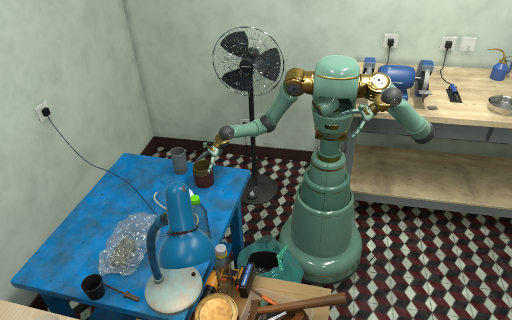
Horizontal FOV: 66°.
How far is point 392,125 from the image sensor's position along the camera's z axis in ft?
6.896

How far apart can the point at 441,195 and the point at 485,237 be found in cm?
39.7

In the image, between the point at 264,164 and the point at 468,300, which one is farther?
the point at 264,164

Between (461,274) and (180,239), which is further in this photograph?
(461,274)

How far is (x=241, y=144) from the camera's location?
10.245 feet

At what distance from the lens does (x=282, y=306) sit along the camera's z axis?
1.217 m

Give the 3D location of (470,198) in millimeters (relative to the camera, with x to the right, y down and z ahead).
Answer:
(1288, 231, 2346)

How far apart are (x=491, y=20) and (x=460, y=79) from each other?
36.1 cm

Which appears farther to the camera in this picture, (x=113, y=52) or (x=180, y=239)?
(x=113, y=52)

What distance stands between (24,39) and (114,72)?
0.780m

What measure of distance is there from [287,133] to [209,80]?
0.701 m

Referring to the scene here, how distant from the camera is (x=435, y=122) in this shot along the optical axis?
197.9cm

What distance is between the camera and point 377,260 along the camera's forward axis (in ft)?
7.580

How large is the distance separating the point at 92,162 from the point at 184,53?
3.179 ft

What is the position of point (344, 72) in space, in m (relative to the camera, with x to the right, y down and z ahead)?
(0.349, -0.345, 1.541)

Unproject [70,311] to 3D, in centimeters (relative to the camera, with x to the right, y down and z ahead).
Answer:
(-75.4, 61.6, 158.9)

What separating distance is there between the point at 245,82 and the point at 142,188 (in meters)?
0.920

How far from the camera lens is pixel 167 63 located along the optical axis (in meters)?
2.817

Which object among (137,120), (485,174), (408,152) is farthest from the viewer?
(137,120)

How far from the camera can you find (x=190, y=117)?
3068mm

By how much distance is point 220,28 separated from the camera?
101.42 inches

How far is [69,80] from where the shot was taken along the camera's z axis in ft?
7.120

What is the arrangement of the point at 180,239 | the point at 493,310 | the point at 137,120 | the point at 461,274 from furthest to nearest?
the point at 137,120 > the point at 461,274 > the point at 493,310 > the point at 180,239
